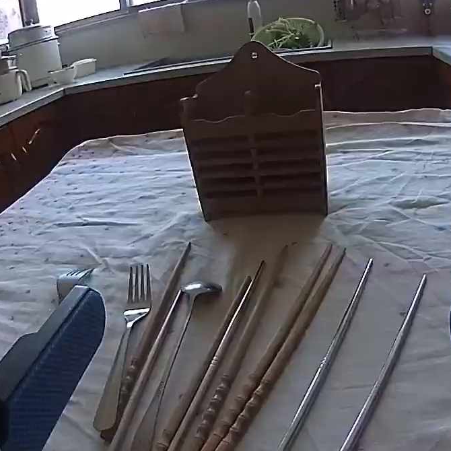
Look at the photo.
**Question:** To make 'the fork at (137, 307) is ___ the camera than the spoon at (145, 435)' false, which would you put in the blank, closer to or farther from?
**Answer:** closer to

**Question:** If the camera may only move in a straight line, which of the fork at (137, 307) or the spoon at (145, 435) is the shorter trip to bump?
**Answer:** the spoon

